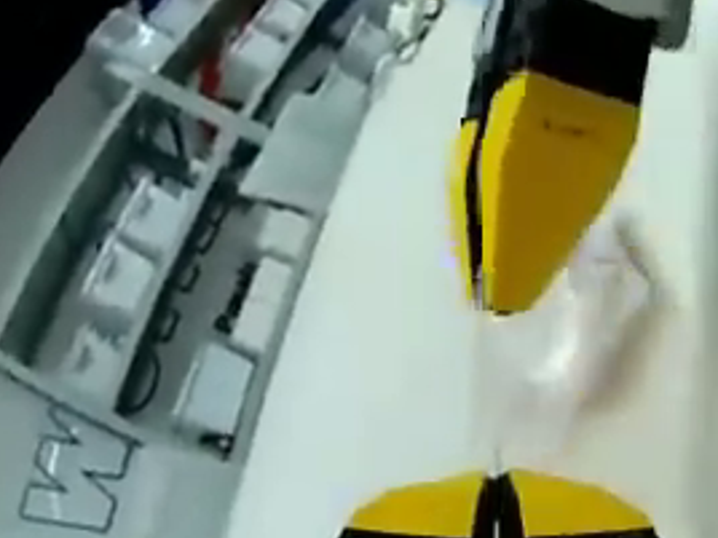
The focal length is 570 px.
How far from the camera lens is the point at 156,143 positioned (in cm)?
322.2

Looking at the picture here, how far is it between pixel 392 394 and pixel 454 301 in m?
0.089

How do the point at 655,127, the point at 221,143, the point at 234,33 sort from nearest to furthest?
1. the point at 655,127
2. the point at 221,143
3. the point at 234,33

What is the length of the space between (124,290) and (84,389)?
0.464 m

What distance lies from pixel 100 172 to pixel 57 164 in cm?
68.0

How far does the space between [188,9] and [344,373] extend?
10.169ft

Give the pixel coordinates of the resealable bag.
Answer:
[569, 346]

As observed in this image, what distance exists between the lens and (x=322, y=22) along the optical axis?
3.566 m

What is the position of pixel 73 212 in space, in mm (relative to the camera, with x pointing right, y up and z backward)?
(-1366, 229, -2439)

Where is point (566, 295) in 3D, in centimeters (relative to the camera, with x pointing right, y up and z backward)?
(8.0, -1.1, -21.1)

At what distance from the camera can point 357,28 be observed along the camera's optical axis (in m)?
3.351

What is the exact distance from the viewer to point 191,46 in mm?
2984

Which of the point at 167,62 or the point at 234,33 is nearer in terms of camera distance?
the point at 167,62

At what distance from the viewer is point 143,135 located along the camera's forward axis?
3.051 metres

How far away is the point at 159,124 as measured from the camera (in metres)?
3.265

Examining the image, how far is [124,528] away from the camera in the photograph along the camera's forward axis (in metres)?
2.398

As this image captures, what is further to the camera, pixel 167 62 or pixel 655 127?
pixel 167 62

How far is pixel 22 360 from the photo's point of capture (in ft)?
7.608
